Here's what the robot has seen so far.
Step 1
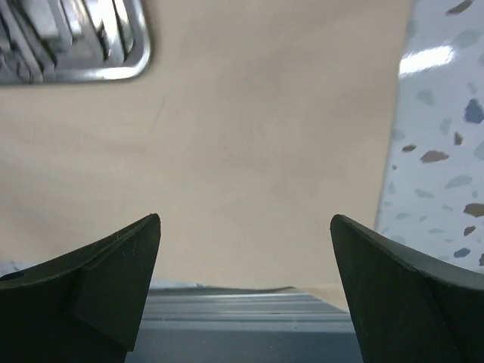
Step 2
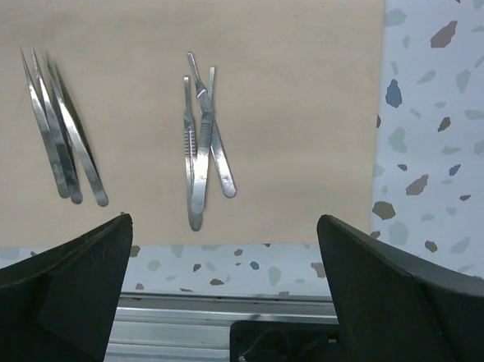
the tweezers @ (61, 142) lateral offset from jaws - 14.4 cm to the left
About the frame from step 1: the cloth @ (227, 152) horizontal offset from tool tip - 1.9 cm to the left
